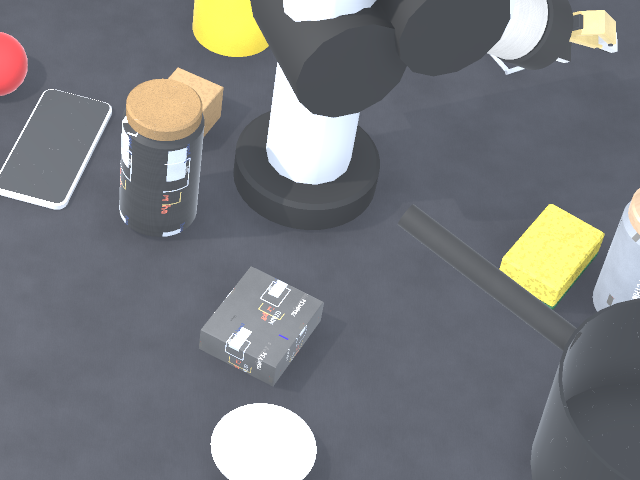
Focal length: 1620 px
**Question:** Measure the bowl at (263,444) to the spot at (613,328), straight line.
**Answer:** I'd say 0.30 m.

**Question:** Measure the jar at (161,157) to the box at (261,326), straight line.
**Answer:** I'd say 0.17 m.

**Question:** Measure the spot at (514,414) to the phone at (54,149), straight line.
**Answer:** I'd say 0.49 m.

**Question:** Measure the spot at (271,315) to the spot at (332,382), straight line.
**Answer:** I'd say 0.08 m.

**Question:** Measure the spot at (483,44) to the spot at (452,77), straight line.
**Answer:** I'd say 0.27 m.

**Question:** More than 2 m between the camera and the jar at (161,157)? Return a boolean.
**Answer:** False

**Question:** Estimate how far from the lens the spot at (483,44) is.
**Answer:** Approximately 1.38 m.

